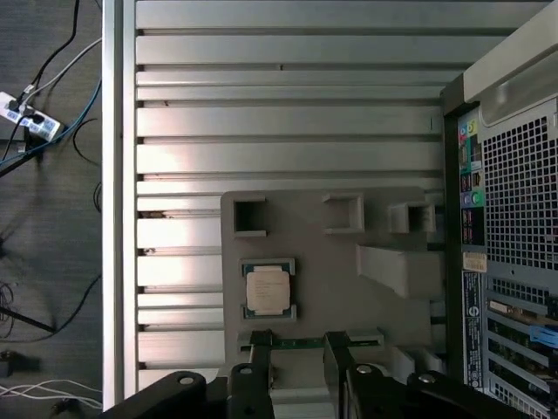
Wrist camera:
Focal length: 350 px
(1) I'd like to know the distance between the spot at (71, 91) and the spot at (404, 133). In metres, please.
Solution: 1.235 metres
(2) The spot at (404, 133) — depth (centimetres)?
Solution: 37.6 centimetres
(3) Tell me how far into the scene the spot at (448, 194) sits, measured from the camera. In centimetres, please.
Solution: 35.7 centimetres
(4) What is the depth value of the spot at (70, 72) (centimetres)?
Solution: 119.3 centimetres
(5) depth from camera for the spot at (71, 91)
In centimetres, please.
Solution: 119.2 centimetres
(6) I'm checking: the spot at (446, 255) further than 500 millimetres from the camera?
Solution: No
